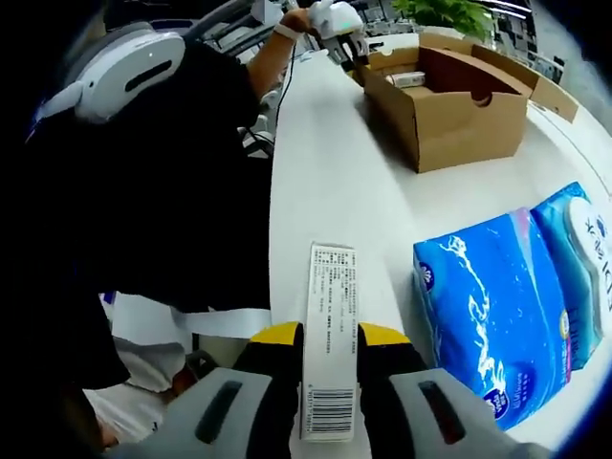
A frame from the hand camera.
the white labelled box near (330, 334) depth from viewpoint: 0.090 meters.
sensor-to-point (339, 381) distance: 0.074 meters.
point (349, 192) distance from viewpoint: 0.223 meters.
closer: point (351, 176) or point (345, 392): Point (345, 392).
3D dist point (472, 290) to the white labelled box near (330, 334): 0.078 meters.
